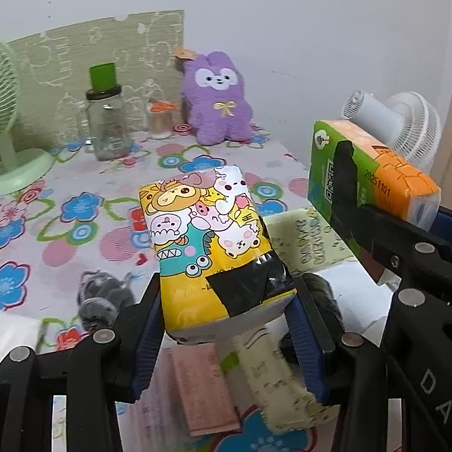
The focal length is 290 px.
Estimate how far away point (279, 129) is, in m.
0.81
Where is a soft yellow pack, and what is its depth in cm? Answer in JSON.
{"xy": [226, 282], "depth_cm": 10.5}
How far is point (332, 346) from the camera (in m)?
0.07
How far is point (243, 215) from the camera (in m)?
0.13
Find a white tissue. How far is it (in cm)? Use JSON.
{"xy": [8, 330], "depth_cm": 22.0}
